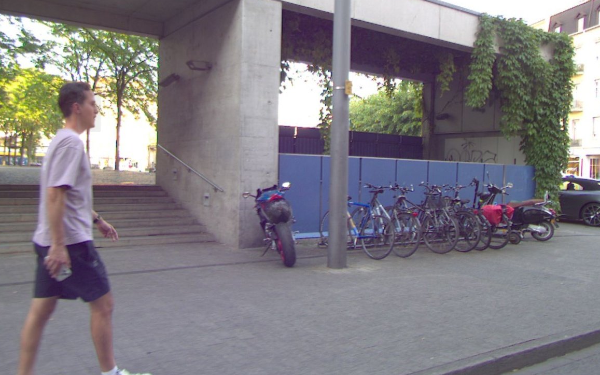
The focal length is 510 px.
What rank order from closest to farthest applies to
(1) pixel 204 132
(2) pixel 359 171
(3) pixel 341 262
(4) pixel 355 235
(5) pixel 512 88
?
1. (3) pixel 341 262
2. (4) pixel 355 235
3. (1) pixel 204 132
4. (2) pixel 359 171
5. (5) pixel 512 88

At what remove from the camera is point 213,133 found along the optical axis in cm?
916

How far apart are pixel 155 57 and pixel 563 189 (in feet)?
41.6

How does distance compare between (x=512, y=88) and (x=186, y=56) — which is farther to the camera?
(x=512, y=88)

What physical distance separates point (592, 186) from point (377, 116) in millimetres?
22573

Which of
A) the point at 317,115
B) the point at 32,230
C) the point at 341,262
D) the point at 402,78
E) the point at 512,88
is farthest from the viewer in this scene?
the point at 402,78

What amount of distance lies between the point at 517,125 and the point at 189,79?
31.6 ft

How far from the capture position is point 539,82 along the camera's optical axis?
1377cm

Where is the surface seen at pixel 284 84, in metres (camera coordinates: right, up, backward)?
(-0.35, 2.09, -10.77)

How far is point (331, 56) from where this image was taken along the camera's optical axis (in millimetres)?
7307

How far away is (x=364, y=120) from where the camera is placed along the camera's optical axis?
38.4 meters

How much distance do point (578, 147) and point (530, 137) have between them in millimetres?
51969

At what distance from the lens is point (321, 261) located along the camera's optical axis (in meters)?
7.44

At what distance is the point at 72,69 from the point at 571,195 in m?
38.7

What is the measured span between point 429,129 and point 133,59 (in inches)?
733

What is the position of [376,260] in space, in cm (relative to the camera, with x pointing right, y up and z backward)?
(113, -105, -779)

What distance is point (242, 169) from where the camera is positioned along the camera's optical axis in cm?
864

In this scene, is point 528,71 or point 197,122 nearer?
point 197,122

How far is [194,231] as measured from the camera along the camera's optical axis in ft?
29.9

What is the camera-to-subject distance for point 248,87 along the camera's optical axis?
28.3 ft

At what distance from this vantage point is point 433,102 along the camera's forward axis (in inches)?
665

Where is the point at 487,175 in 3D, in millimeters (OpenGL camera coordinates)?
(4590, 298, -13016)

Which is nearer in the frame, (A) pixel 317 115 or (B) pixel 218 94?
(B) pixel 218 94
